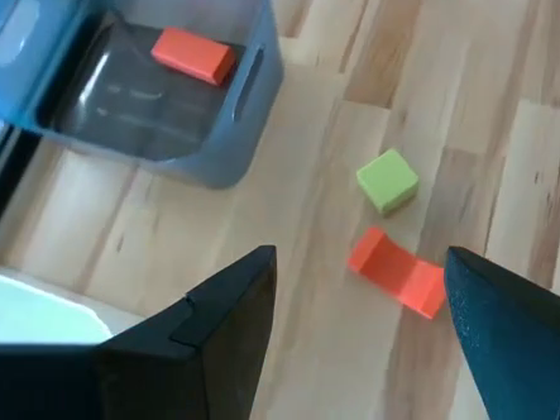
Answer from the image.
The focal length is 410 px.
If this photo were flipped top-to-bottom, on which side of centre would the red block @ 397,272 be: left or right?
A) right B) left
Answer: A) right
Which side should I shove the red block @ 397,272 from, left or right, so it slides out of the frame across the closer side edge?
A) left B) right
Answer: A) left
